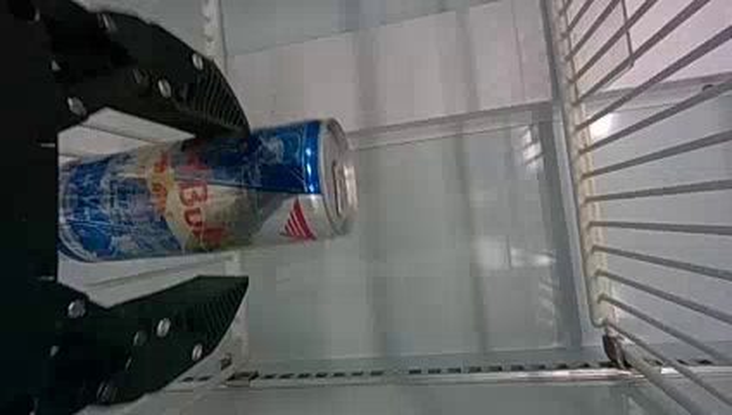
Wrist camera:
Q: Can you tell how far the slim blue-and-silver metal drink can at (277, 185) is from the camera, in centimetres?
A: Approximately 14.2 centimetres
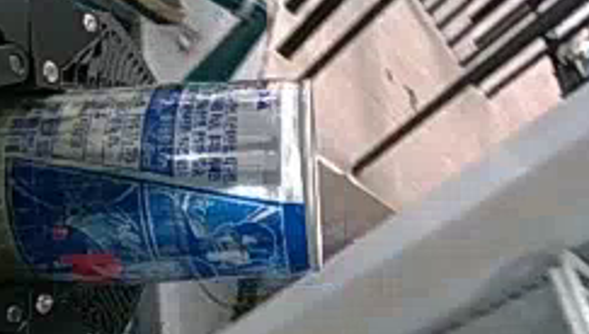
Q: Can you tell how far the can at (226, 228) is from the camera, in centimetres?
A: Approximately 12.3 centimetres
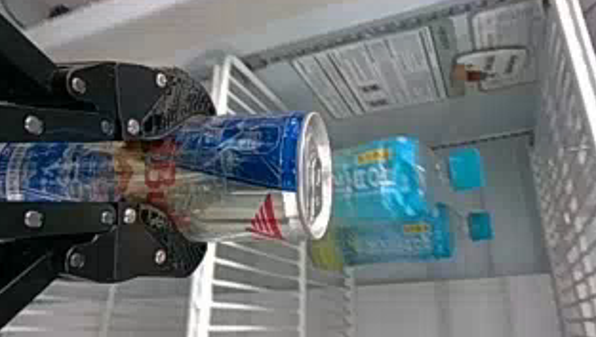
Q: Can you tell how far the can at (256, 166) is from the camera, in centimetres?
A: Approximately 15.3 centimetres
